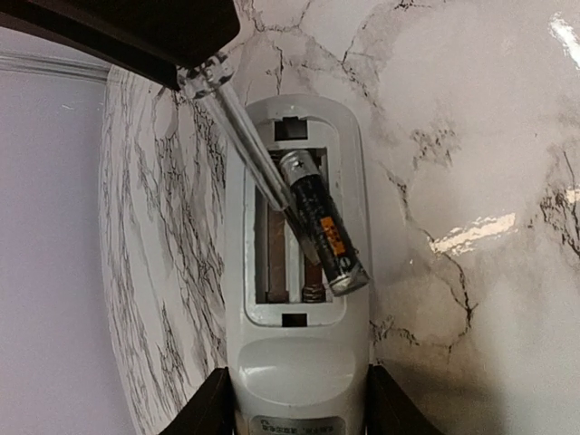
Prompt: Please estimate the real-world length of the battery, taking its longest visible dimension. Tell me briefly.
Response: At its longest, the battery measures roughly 4.4 cm.

